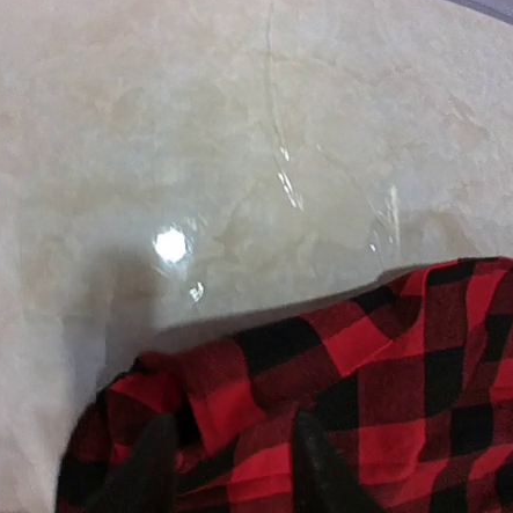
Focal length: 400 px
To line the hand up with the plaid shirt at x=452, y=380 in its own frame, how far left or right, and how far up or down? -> Right 15 cm; down 10 cm
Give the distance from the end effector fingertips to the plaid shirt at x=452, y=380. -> Approx. 21 cm
